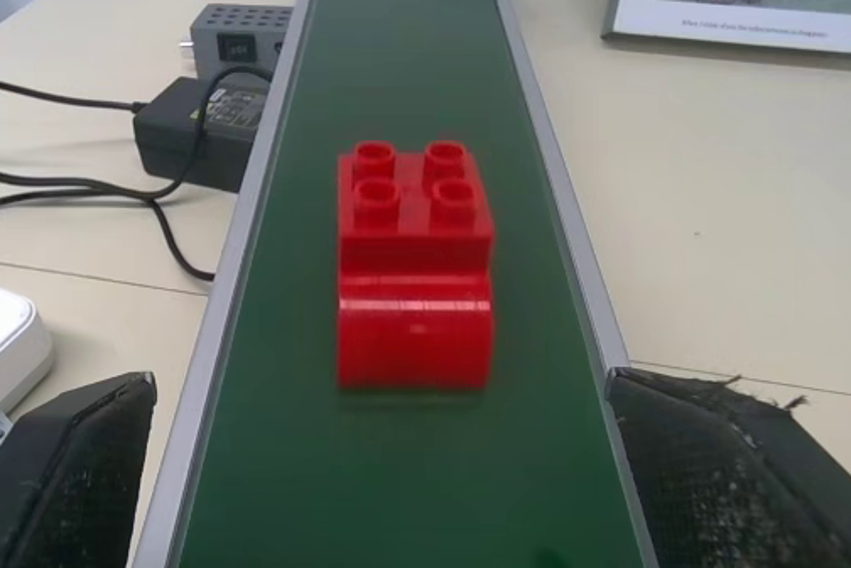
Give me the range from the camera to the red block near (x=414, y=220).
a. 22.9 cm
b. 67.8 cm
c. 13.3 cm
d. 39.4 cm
c.
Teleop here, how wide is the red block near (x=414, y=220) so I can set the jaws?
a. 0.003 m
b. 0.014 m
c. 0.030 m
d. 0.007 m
c.
